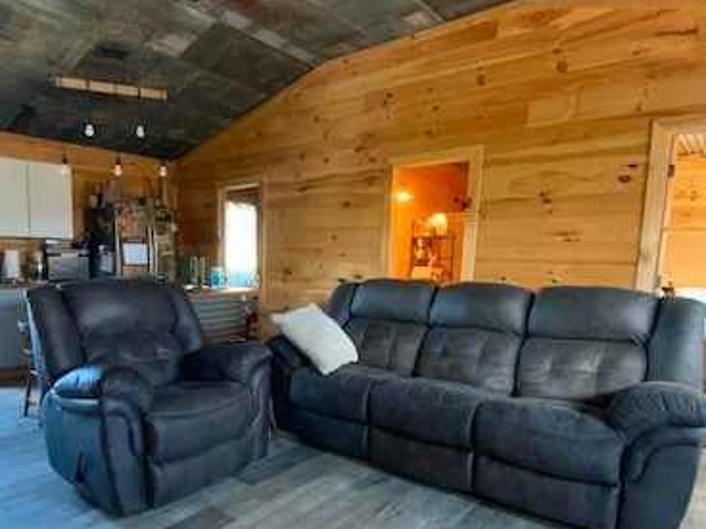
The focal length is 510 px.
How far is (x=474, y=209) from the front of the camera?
4.12 m

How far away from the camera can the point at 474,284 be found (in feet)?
10.7

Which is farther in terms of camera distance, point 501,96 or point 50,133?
point 50,133

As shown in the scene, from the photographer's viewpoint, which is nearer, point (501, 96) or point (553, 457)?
point (553, 457)

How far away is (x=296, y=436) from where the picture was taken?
3.18m

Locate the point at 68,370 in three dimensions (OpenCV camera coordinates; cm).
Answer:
(-140, 52, 230)

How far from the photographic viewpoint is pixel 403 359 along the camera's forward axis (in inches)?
124

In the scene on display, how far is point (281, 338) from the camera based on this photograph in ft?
10.5

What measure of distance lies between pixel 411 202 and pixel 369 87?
10.3ft

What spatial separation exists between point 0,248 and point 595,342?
16.9ft

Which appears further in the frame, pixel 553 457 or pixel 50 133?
pixel 50 133

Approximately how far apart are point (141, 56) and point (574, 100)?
319cm

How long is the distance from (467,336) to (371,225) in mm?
1810

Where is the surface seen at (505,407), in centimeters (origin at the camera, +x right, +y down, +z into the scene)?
(68, 67, 235)

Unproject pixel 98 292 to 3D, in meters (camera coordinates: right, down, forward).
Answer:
(-1.42, 0.16, 2.67)

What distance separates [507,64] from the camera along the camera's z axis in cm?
400

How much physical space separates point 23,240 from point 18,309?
0.85 meters

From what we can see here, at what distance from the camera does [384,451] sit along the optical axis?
2634 mm

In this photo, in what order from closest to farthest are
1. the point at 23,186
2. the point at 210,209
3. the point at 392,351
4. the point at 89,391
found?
the point at 89,391 → the point at 392,351 → the point at 23,186 → the point at 210,209

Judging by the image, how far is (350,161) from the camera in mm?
4764

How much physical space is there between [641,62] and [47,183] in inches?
197

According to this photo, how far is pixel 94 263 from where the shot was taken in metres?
5.24

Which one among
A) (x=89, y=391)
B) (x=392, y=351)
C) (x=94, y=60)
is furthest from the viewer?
(x=94, y=60)
